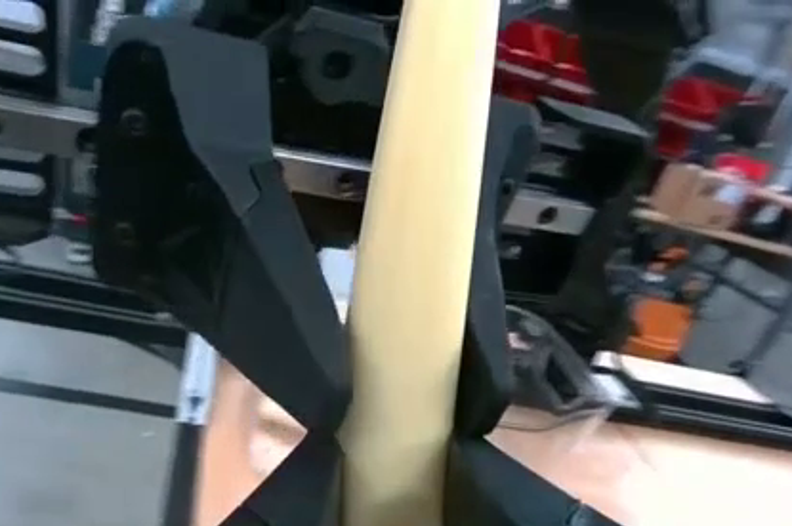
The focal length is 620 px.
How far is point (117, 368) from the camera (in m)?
1.970
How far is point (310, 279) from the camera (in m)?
0.097
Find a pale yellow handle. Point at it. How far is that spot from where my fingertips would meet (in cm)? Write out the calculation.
Where the fingertips would meet: at (387, 449), depth ≈ 10.9 cm
Pale yellow handle: at (422, 227), depth ≈ 9.7 cm
Forward = object depth - fingertip depth = 9.7 - 10.9 = -1.2 cm
Right of the fingertips ≈ 0.4 cm
Down from the fingertips ≈ -3.7 cm
Distance = √(forward² + right² + down²) = √((-1.2)² + 0.4² + (-3.7)²) = 3.9 cm
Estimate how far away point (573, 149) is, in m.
0.185
